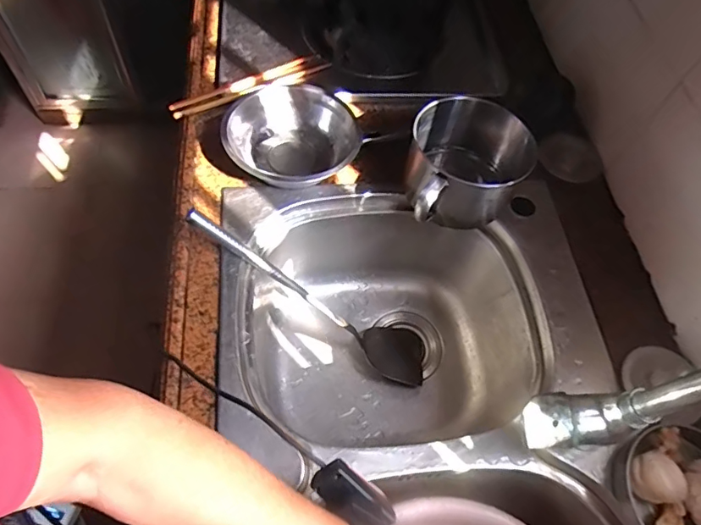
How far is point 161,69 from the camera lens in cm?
143.4

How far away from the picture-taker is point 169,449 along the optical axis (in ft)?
0.95

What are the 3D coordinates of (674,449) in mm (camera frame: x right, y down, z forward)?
(300, 174, 469)

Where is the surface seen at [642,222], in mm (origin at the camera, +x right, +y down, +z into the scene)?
(350, -48, 614)

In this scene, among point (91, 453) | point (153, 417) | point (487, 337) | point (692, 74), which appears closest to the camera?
point (91, 453)

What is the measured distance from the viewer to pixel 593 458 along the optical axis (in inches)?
19.24

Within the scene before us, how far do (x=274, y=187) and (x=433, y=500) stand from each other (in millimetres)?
397

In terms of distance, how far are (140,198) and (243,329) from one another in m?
1.24

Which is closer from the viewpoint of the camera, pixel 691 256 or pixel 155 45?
pixel 691 256

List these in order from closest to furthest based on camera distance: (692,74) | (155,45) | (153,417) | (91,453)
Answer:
(91,453), (153,417), (692,74), (155,45)

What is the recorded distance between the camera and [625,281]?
594 mm

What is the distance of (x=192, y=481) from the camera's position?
11.57 inches

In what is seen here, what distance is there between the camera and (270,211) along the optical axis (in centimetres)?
59.4

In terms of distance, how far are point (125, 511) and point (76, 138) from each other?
5.003ft

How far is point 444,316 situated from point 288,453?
34.8 cm

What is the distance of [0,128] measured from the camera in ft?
4.78

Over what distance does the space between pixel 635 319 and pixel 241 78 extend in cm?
57.7

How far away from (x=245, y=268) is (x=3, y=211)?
4.413 feet

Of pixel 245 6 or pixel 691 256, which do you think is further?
pixel 245 6

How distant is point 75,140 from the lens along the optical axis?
1518mm

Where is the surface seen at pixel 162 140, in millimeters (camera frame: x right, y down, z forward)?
(-595, -383, 1550)

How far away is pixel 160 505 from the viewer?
0.29 meters

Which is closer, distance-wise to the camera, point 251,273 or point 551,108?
point 251,273
